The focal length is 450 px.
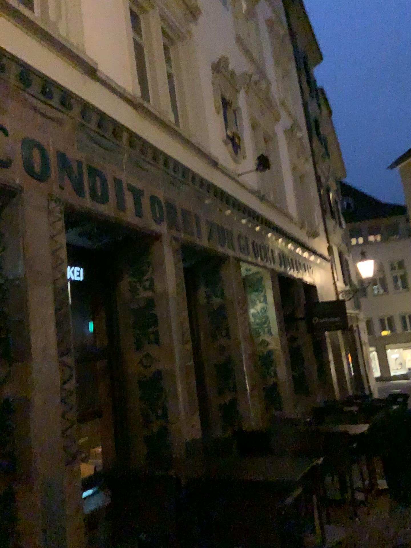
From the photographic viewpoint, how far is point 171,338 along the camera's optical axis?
4559 millimetres

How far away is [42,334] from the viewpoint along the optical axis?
3008 millimetres

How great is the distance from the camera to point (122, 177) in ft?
13.9

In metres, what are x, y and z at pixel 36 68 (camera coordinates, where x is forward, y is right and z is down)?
(3.44, -1.27, -1.51)

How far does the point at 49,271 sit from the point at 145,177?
69.3 inches

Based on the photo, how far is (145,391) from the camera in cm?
445

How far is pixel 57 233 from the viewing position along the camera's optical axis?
335 cm

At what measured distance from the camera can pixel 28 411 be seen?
287cm

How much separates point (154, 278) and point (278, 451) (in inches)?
80.8

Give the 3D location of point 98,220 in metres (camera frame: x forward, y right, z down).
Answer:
(3.91, -0.92, -0.41)

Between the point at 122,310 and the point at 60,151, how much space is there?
1.77 metres

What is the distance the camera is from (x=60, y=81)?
3.66m

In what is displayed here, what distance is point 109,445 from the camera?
4.60 metres

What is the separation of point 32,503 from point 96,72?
3.46 metres

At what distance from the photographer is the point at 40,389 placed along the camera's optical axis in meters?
2.93

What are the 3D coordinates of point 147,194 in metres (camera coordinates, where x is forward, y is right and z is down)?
(4.55, -0.57, -0.74)
